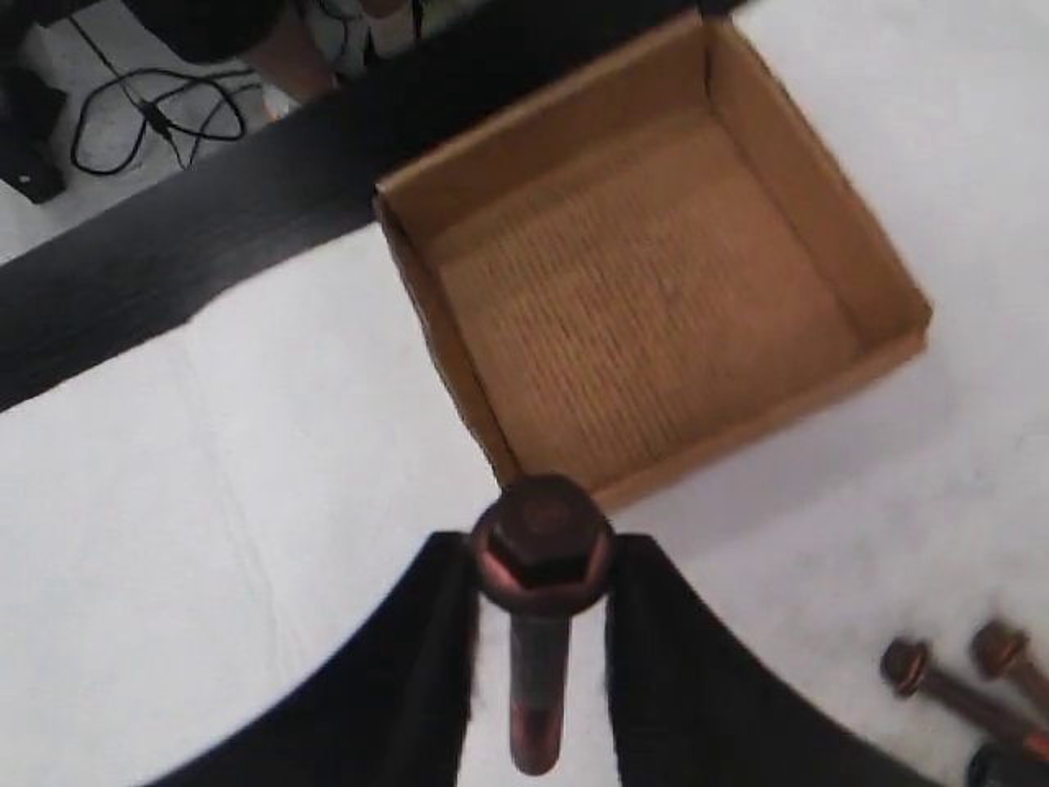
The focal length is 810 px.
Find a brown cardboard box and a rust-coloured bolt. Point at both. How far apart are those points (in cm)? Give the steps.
Brown cardboard box: at (646, 269), depth ≈ 38.4 cm
Rust-coloured bolt: at (908, 668), depth ≈ 30.9 cm
Difference in the image plane ≈ 18.1 cm
Depth difference = 38.4 - 30.9 = 7.5 cm
Straight-line distance = √(difference in the image plane² + depth difference²) = √(18.1² + 7.5²) = 19.6 cm
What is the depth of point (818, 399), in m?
0.326
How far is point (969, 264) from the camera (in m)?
0.379
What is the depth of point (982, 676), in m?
0.312
